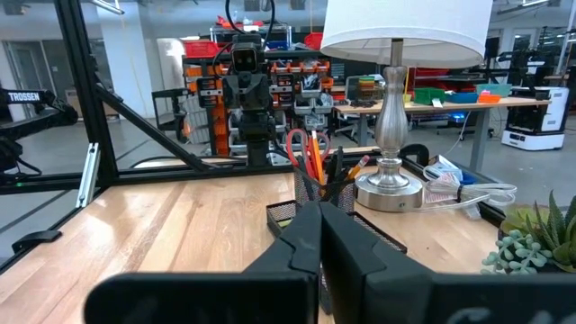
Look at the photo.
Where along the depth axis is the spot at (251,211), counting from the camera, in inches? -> Close to 21 in.
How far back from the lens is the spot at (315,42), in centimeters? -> Estimated at 222 cm.
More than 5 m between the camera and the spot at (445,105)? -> No
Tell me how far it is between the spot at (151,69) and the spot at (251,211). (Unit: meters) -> Close to 5.08 m.
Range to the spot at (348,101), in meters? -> Around 2.62 m.
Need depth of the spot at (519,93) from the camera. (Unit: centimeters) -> Roughly 312 cm from the viewpoint.
